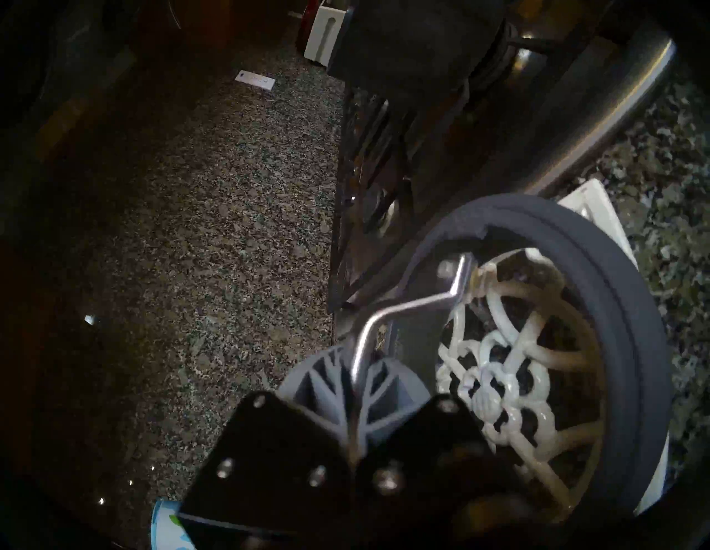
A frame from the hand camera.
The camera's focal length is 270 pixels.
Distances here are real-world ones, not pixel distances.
1. distance from the spot at column 269, row 26 to the spot at column 243, row 249?
111.1 cm
2. what is distance between the spot at column 180, row 431 and the spot at column 163, row 403
4.5 cm
3. From the camera's viewpoint, is the spot at column 236, row 209 closer in than the spot at column 156, row 322?
no
4. From this vantage point, how far off is the spot at column 241, row 276?
46.7 cm
5. How much distance separates the camera from the spot at column 243, row 249?
49.1 cm
6. What's the front-to-back distance from the spot at column 180, row 431 to the spot at column 269, row 26, relative to the camera?
61.7 cm
7. Quick one: depth of the spot at column 163, row 403?
33.8 cm
